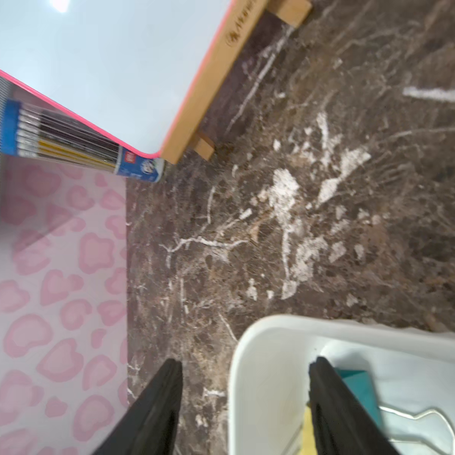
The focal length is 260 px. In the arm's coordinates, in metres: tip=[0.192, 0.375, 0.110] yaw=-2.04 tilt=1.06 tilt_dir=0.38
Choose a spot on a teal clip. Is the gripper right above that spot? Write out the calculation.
Teal clip: at (356, 380)
Where the gripper would land: (374, 335)
Error right in the image ≈ -0.003 m
Error up in the image ≈ -0.022 m
Image right, in the arm's axes = (cos(yaw), sin(yaw)) = (cos(-2.04), sin(-2.04)) = (-0.452, -0.892)
Image up, in the arm's axes = (-sin(yaw), cos(yaw)) = (0.892, -0.452)
Move = error right * image right + error up * image up = -0.003 * (-0.452, -0.892) + (-0.022) * (0.892, -0.452) = (-0.018, 0.013) m
New position = tip + move = (0.192, 0.375) + (-0.018, 0.013) = (0.174, 0.388) m
Length of the move = sqrt((-0.018)^2 + 0.013^2) = 0.022 m
Lined up (within 0.02 m)? 0.022 >= 0.02, so no
